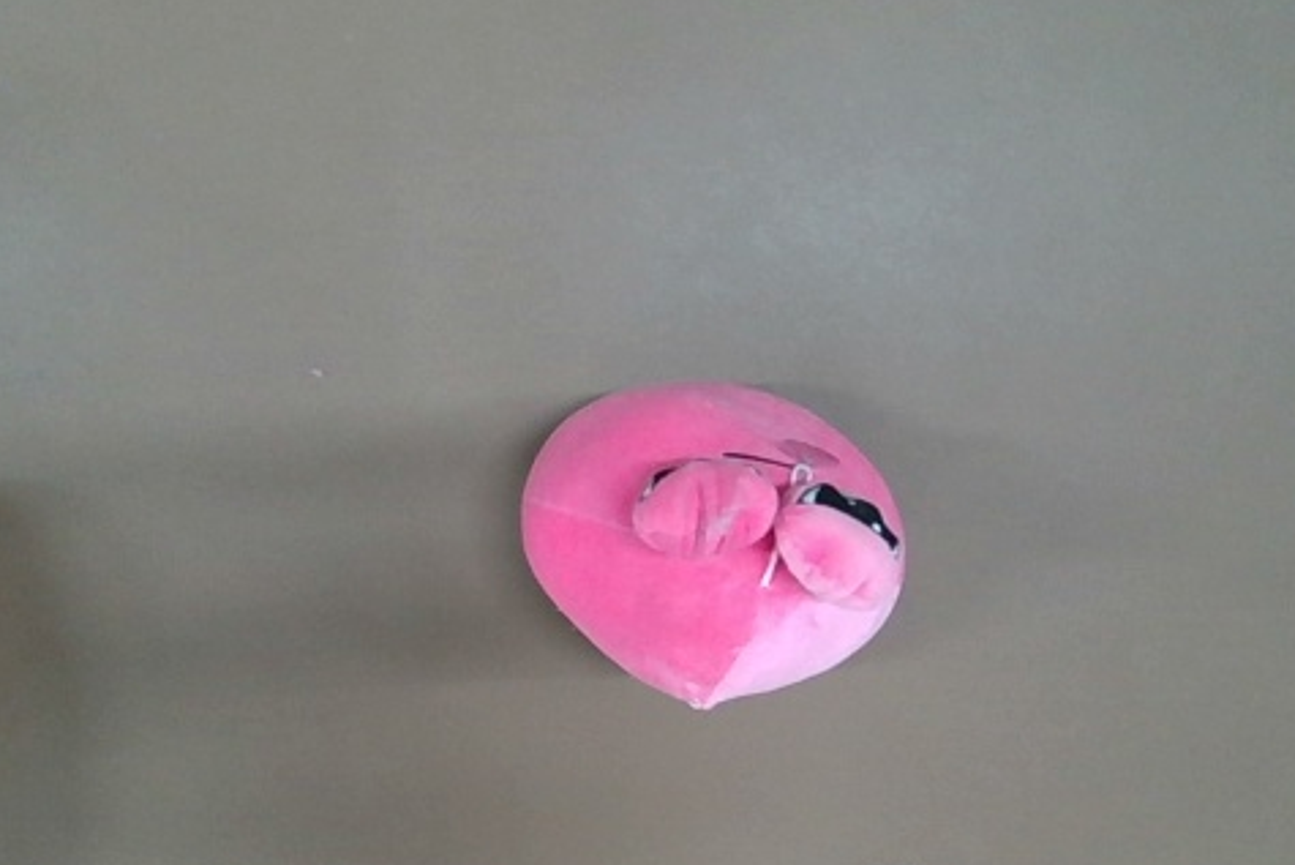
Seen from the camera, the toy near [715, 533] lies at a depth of 0.399 metres.
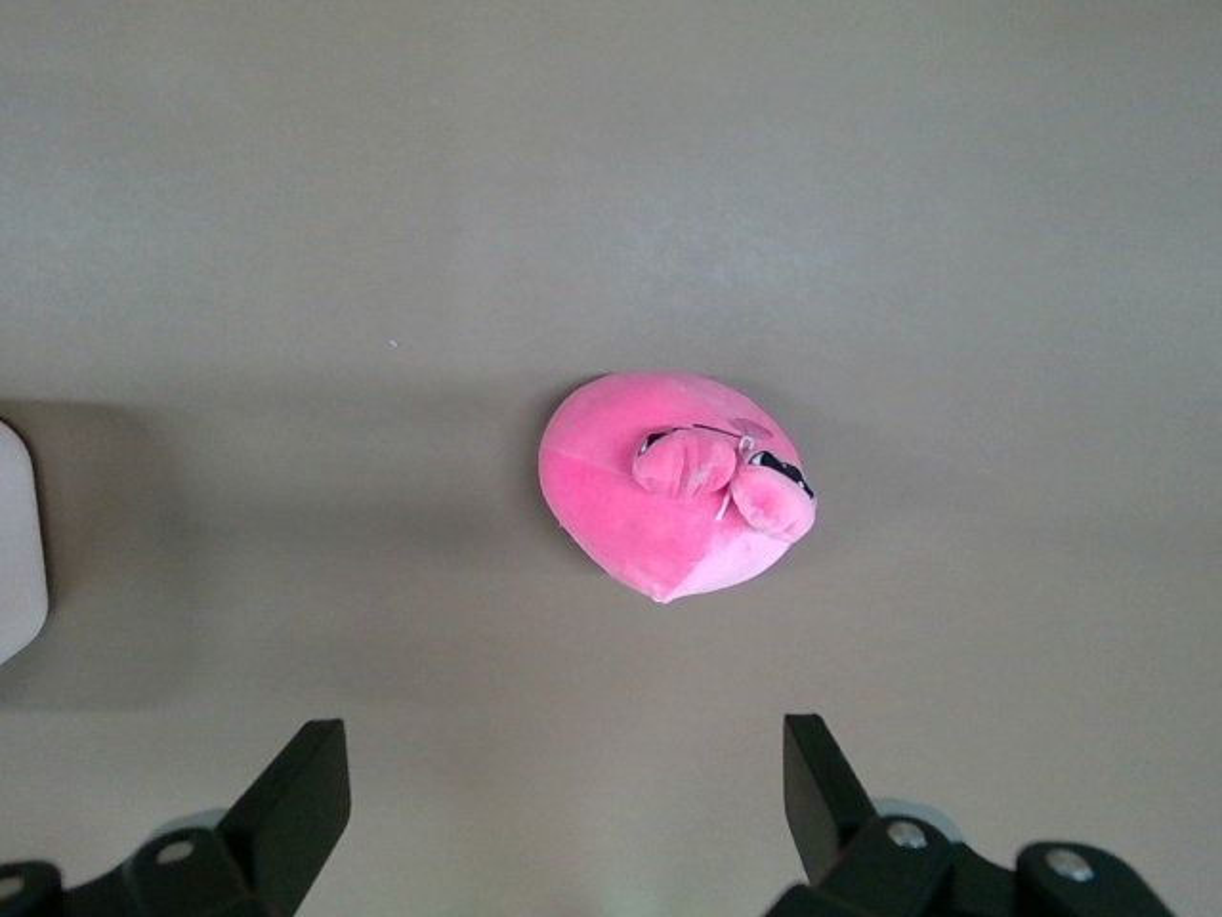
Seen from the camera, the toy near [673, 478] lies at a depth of 0.403 metres.
